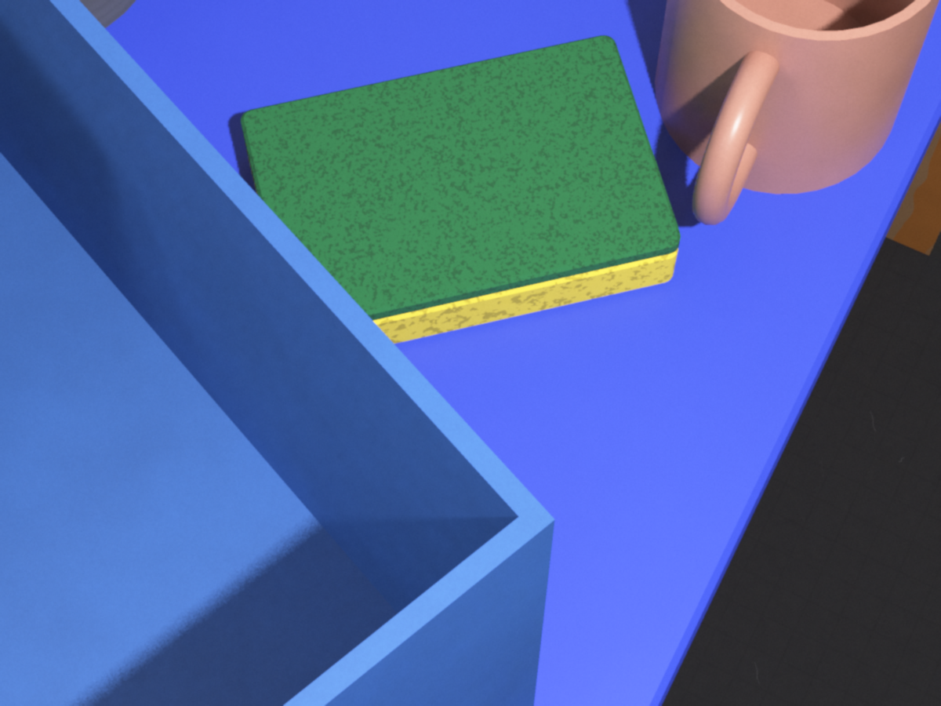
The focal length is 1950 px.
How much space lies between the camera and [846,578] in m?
1.437

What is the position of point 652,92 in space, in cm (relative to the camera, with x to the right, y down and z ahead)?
(5.6, -8.1, 60.5)

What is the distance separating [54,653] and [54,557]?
0.089 feet

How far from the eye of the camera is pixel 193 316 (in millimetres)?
504

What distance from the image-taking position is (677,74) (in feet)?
1.873

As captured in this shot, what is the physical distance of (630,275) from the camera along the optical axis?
0.564 meters

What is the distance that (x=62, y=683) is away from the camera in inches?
20.55

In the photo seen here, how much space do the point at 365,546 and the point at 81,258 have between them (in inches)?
5.36

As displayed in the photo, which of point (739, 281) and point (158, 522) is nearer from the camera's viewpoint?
point (158, 522)

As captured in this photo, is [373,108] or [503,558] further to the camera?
[373,108]

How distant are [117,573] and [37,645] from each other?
2.9cm

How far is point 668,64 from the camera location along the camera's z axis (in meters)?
0.576

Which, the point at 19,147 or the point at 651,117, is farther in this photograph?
the point at 651,117

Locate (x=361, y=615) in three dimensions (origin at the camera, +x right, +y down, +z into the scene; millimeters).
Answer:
(-29, 71, 530)

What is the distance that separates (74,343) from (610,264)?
15.6 centimetres

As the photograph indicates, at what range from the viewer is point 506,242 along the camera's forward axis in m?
0.554

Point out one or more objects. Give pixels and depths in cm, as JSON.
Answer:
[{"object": "mug", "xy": [794, 83], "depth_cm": 53.6}]

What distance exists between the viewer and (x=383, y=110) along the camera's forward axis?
57.3cm
